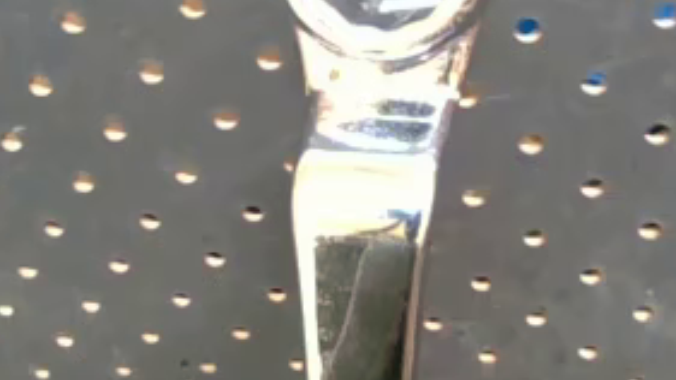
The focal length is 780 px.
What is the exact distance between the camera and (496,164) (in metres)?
0.170

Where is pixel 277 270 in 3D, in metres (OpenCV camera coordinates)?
(-0.015, 0.020, 0.194)

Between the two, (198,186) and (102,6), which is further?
(198,186)

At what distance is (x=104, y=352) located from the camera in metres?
0.219

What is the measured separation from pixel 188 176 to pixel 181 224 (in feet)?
0.045

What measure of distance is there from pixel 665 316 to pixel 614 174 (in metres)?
0.045

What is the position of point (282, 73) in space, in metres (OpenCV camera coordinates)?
(-0.011, -0.024, 0.162)

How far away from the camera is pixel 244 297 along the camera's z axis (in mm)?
200

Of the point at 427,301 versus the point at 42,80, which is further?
the point at 427,301

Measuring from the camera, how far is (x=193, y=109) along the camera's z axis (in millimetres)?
170

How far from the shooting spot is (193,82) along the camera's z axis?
0.545 feet

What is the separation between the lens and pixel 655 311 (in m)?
0.190

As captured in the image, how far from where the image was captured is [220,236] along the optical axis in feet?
0.622

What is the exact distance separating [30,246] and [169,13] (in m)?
0.078

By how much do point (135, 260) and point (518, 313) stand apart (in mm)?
97

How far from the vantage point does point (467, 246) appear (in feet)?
0.602

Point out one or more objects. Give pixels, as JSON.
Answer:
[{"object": "wrench", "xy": [362, 268]}]

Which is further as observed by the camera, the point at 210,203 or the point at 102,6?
the point at 210,203
